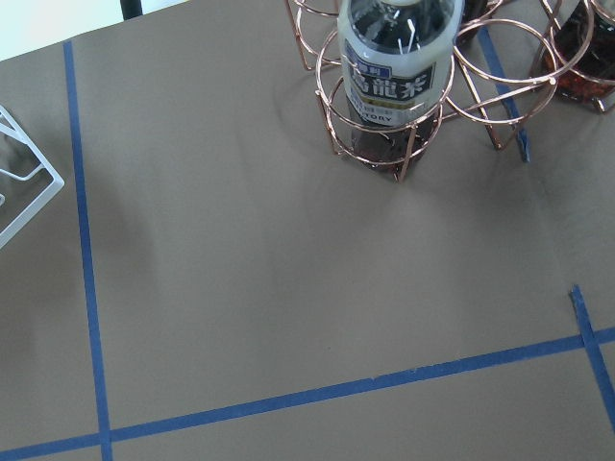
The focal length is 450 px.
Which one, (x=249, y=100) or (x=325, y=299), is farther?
(x=249, y=100)

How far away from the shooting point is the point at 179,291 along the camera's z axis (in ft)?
1.30

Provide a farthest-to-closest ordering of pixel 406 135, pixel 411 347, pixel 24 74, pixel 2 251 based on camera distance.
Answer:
1. pixel 24 74
2. pixel 2 251
3. pixel 411 347
4. pixel 406 135

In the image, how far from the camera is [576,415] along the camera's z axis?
329 mm

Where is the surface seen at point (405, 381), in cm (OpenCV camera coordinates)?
(7.7, 11.8, 35.3)

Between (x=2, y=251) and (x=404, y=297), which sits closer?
(x=404, y=297)

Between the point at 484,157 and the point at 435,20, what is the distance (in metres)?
0.19

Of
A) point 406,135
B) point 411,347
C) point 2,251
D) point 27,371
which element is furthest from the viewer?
point 2,251

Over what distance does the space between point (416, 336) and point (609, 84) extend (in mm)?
237

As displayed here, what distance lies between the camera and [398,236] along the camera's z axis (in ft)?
1.24

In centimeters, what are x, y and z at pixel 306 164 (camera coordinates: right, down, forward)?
(-0.2, -6.2, 40.2)

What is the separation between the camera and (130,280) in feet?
1.34

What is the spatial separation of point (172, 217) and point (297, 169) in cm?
12.4

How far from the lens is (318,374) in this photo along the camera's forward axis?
1.197ft

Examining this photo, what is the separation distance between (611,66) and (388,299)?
0.23 meters

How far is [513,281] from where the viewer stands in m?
0.35

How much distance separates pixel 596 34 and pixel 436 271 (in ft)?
0.65

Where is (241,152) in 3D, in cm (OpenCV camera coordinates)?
(-6.2, -7.5, 41.5)

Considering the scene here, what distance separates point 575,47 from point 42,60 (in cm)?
50.1

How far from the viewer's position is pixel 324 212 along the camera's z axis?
0.39m

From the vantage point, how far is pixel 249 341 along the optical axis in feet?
1.24

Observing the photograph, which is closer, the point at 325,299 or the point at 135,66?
the point at 325,299

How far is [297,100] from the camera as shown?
1.366 feet
